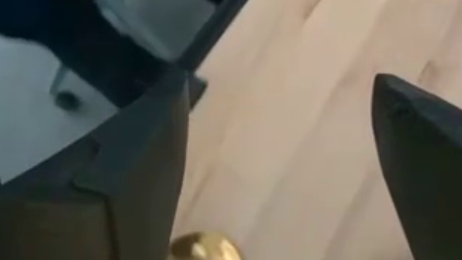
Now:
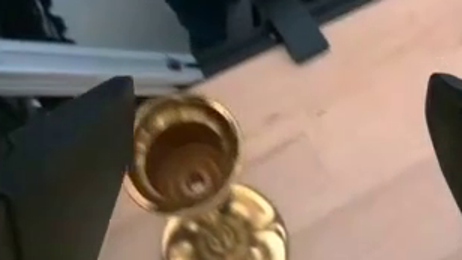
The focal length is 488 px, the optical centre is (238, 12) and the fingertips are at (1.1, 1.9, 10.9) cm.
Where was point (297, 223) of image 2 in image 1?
[241, 236]
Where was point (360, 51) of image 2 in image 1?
[232, 72]
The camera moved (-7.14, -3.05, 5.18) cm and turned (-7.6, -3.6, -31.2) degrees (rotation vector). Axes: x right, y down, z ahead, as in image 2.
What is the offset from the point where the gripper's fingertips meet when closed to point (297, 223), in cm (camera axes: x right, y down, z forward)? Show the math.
Match in image 1: (241, 236)
Lens distortion: small
Without the rotation = (241, 236) rotated by (7.6, 3.6, 31.2) degrees = (176, 143)
Shift in x = 176 − 297 = -121 px
Pixels from centre = 176 − 238 = -62 px
Depth = (focal length × move right − pixels from centre × move ahead) / shift = (488 × (-7.14) − (-62) × 5.18) / (-121) = (-3484.32 − (-321.16)) / (-121) = -3163.16 / (-121) = 26.1 cm
Right of the camera = (x − centre x) × depth / focal length = (297 − 238) × 26.1 / 488 = 3.2 cm
Down from the camera = (y − centre y) × depth / focal length = (223 − 12) × 26.1 / 488 = 11.3 cm
From the fingertips = (right, down, depth) − fingertips = (3.2, 11.3, 26.1) − (1.1, 1.9, 10.9) = (2.1, 9.4, 15.2) cm
Between the fingers? no
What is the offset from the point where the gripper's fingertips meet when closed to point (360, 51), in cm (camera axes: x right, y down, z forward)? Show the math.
Match in image 1: (232, 72)
Lens distortion: small
Without the rotation = (232, 72) rotated by (7.6, 3.6, 31.2) degrees = (248, 7)
Shift in x = 248 − 360 = -112 px
Pixels from centre = 248 − 238 = 10 px
Depth = (focal length × move right − pixels from centre × move ahead) / shift = (488 × (-7.14) − 10 × 5.18) / (-112) = (-3484.32 − 51.8) / (-112) = -3536.12 / (-112) = 31.6 cm
Right of the camera = (x − centre x) × depth / focal length = (360 − 238) × 31.6 / 488 = 7.9 cm
Down from the camera = (y − centre y) × depth / focal length = (51 − 12) × 31.6 / 488 = 2.5 cm
From the fingertips = (right, down, depth) − fingertips = (7.9, 2.5, 31.6) − (1.1, 1.9, 10.9) = (6.8, 0.6, 20.7) cm
Between the fingers? no
